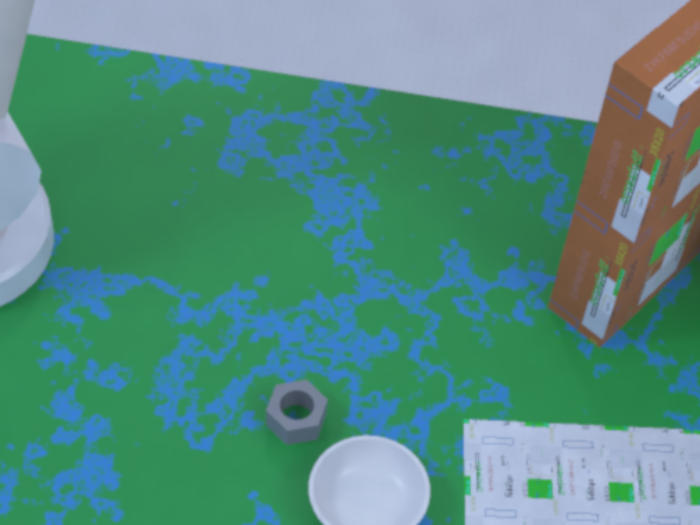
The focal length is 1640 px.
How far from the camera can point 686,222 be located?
1200 mm

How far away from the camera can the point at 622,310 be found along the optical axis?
3.984 ft

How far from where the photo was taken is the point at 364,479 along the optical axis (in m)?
1.151

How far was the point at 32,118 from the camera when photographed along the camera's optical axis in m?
1.332

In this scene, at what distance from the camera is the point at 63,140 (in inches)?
51.99

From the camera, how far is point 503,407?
1196 millimetres

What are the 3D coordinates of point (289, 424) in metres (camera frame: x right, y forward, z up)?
(-0.042, 1.155, -0.114)

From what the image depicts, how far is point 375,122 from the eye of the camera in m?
1.350

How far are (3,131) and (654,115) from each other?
1.424ft

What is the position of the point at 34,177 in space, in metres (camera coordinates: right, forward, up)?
(-0.220, 1.148, 0.059)

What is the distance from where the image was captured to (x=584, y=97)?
7.986 feet

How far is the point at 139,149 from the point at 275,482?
1.049 feet
